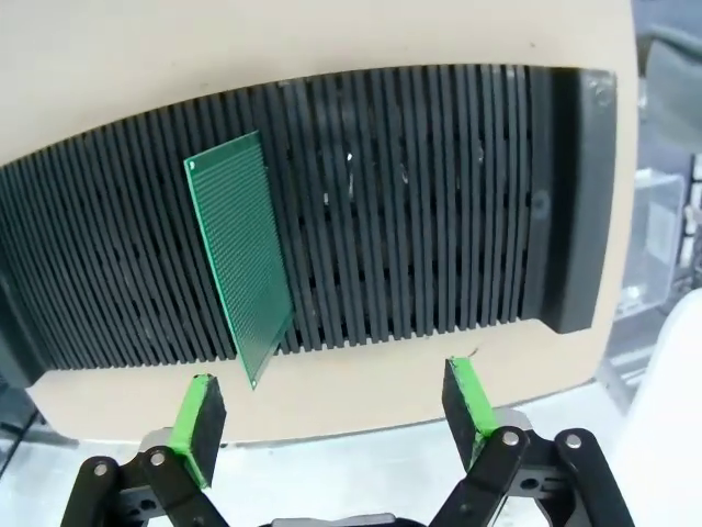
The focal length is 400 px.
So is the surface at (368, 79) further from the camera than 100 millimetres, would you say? yes
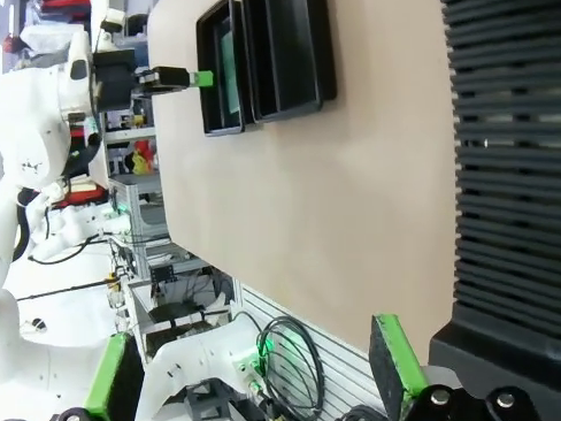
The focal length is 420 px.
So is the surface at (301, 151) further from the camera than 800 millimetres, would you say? no
